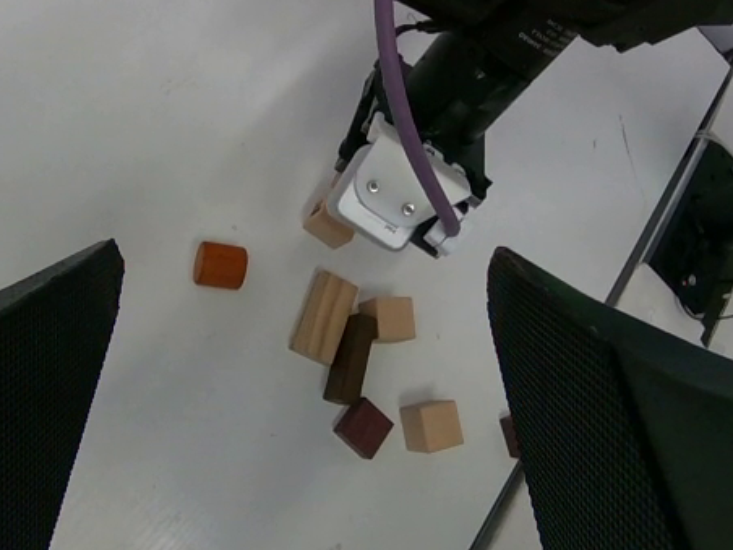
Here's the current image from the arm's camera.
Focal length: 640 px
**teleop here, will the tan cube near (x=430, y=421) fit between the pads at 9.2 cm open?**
yes

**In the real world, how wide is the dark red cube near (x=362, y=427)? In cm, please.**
3.3

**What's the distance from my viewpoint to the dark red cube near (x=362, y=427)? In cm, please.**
43.1

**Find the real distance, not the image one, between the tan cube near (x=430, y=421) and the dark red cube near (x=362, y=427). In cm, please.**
4.8

